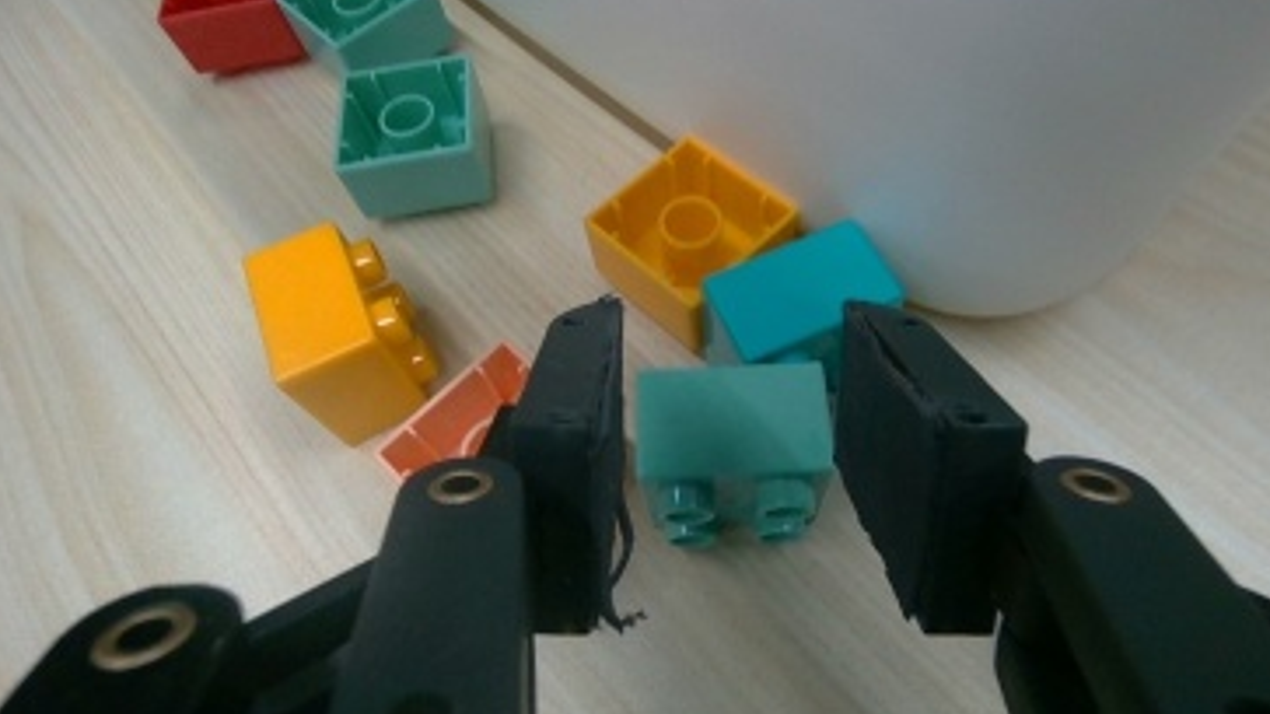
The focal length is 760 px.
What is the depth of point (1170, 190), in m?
0.123
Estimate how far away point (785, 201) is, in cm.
15.6
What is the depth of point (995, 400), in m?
0.075
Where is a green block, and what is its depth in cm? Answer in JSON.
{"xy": [414, 162], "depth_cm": 17.0}
